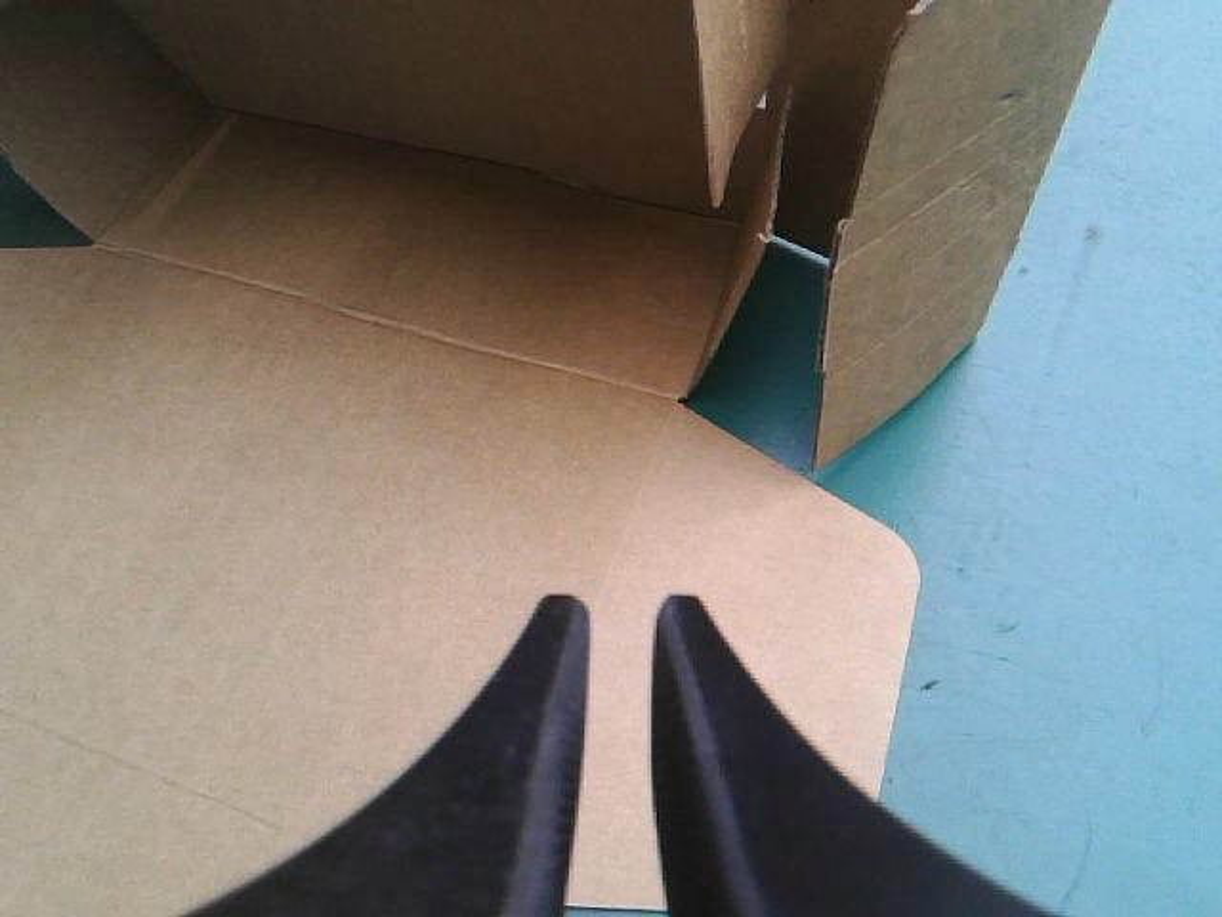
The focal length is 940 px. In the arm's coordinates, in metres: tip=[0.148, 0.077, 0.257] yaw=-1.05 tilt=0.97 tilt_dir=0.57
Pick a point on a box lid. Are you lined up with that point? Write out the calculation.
Box lid: at (346, 461)
Going straight down, the gripper lands at: (648, 884)
Offset right in the picture ≈ -0.111 m
Offset up in the picture ≈ 0.138 m
Picture right, in the arm's axes = (cos(yaw), sin(yaw)) = (cos(-1.05), sin(-1.05)) = (0.498, -0.867)
Picture up, in the arm's axes = (-sin(yaw), cos(yaw)) = (0.867, 0.498)
Move = offset right × picture right + offset up × picture up = -0.111 × (0.498, -0.867) + 0.138 × (0.867, 0.498) = (0.064, 0.165) m
New position = tip + move = (0.148, 0.077) + (0.064, 0.165) = (0.212, 0.242) m
Length of the move = √(0.064² + 0.165²) = 0.177 m
Lined up (within 0.02 m)? 0.177 ≥ 0.02, so no
